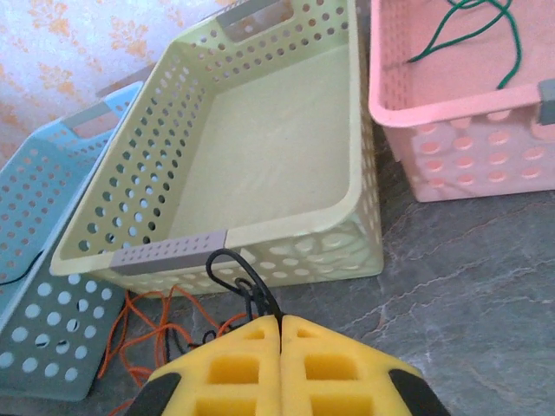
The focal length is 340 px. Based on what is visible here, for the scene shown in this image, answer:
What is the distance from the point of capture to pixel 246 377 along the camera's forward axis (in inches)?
2.89

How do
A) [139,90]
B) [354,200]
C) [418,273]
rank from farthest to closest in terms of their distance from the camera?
[139,90]
[418,273]
[354,200]

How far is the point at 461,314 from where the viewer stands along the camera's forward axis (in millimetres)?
170

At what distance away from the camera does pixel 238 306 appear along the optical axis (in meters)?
0.235

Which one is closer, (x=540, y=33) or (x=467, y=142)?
(x=467, y=142)

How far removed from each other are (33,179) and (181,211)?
0.775ft

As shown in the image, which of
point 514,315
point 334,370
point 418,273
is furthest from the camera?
point 418,273

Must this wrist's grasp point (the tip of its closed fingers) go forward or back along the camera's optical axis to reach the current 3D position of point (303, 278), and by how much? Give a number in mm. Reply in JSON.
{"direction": "forward", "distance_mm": 116}

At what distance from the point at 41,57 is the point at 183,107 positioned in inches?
9.77

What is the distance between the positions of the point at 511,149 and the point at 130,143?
0.284 meters

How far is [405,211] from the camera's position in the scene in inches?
8.56

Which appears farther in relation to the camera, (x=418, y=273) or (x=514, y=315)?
(x=418, y=273)

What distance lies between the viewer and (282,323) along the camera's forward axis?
3.35 inches

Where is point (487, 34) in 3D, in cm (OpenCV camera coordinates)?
(16.4, -13.6, 26.7)

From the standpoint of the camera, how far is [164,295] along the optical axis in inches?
10.43

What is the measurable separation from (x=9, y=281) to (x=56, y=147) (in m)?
0.172

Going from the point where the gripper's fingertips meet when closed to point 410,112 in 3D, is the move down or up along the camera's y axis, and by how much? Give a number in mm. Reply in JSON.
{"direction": "up", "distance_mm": 76}

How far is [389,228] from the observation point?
0.216 metres

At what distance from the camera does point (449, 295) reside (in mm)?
178

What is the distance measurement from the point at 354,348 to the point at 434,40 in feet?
0.933

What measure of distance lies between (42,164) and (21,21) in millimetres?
177

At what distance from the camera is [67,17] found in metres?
0.410

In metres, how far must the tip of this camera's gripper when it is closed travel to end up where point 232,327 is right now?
0.145

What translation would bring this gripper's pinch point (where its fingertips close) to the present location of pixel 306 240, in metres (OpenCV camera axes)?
(0.012, -0.018, 0.071)

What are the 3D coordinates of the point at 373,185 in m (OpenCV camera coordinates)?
(0.056, -0.012, 0.207)

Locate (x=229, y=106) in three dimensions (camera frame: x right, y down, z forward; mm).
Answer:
(-60, -116, 395)
